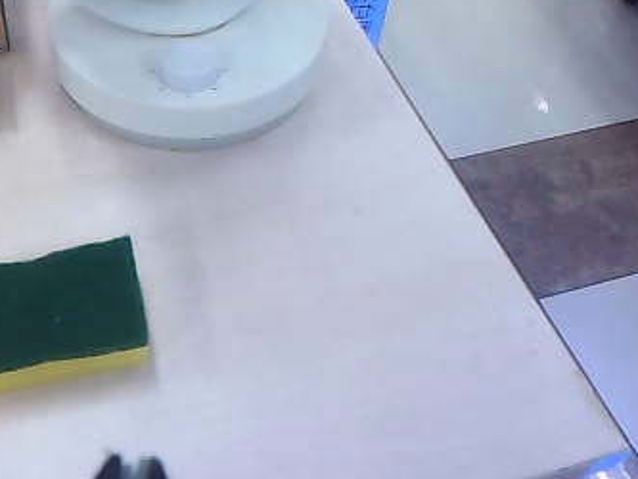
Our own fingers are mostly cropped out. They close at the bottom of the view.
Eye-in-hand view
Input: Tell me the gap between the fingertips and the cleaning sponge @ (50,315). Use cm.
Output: Approximately 39.8 centimetres.
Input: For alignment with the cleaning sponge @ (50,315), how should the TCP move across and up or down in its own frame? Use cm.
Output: Left: 8.5 centimetres, down: 24.8 centimetres.
